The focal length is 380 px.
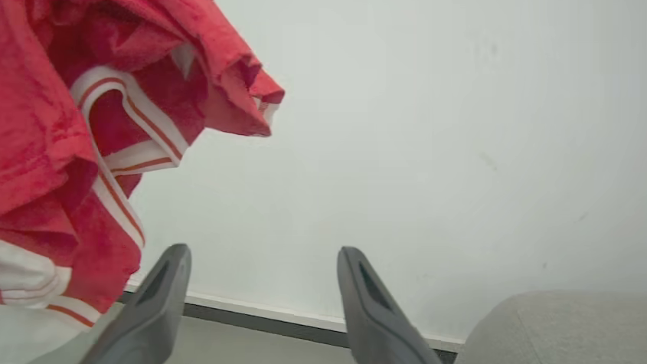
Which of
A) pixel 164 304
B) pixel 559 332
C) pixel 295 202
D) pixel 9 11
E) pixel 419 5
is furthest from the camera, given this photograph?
pixel 295 202

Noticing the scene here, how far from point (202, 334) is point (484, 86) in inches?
28.94

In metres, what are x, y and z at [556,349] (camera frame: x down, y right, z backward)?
(0.157, 0.219, -0.361)

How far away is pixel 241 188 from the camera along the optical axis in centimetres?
73.0

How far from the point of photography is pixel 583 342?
35.9cm

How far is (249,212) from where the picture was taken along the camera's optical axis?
740 millimetres

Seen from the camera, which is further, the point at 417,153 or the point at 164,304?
the point at 417,153

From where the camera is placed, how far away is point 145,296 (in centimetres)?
8.1

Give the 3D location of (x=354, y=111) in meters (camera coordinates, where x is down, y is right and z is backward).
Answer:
(-0.116, 0.048, -0.660)

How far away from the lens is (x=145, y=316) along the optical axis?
0.248 feet

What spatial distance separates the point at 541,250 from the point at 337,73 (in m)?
0.46

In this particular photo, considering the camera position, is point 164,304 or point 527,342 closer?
point 164,304

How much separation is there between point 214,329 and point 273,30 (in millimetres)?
639

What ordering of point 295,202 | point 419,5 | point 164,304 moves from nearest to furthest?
1. point 164,304
2. point 419,5
3. point 295,202

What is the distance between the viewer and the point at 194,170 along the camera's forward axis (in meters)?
0.73

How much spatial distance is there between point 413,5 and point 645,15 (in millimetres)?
305

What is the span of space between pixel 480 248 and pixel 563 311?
0.28 metres

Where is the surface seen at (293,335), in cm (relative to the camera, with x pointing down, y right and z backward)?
(34.1, -6.5, -80.1)

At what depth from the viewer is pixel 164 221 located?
2.554ft

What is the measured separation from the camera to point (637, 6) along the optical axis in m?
0.57

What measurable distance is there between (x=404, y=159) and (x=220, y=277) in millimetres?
458

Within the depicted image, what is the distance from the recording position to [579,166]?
629 millimetres

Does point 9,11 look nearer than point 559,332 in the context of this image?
Yes
